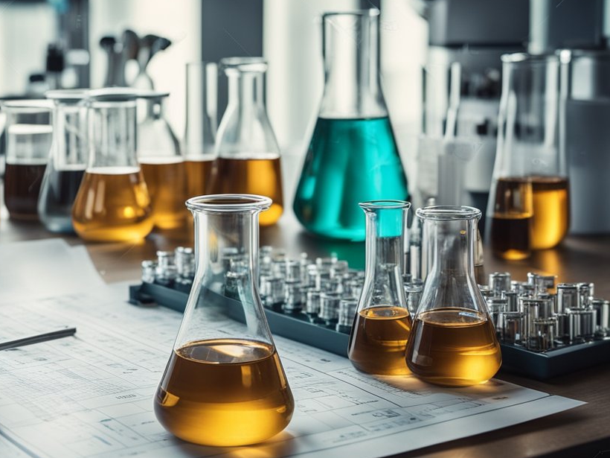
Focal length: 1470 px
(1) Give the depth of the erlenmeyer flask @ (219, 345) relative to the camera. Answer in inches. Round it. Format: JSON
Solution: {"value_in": 33}
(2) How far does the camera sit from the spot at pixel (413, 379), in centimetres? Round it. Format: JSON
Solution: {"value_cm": 93}
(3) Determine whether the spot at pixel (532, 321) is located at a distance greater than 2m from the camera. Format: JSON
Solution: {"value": false}
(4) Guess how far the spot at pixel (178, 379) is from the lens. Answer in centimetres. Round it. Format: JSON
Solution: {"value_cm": 82}
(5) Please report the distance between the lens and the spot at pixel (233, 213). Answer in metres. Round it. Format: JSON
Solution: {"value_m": 0.82}
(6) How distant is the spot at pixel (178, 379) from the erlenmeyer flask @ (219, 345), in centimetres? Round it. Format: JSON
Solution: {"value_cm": 3}
